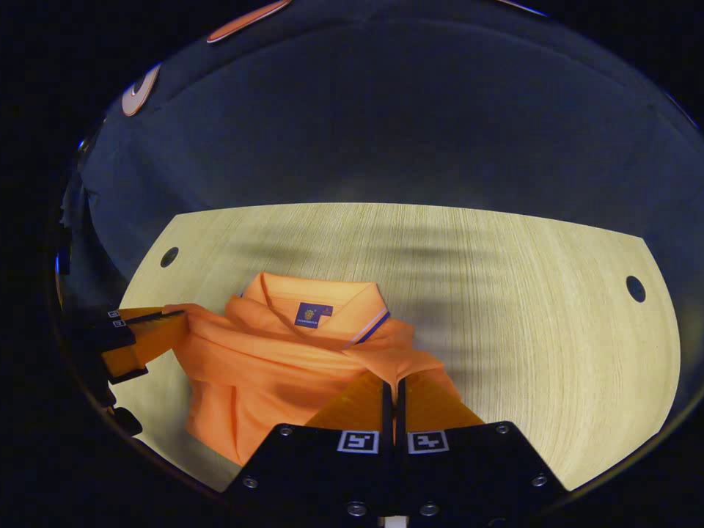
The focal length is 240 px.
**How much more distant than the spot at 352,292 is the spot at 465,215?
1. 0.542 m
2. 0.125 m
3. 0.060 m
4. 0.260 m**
3

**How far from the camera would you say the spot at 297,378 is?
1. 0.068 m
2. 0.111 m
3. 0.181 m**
3

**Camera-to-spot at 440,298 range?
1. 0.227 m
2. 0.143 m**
1

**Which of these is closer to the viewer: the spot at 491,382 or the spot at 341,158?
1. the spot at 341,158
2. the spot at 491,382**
2

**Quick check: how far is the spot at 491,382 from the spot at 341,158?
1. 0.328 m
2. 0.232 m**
1

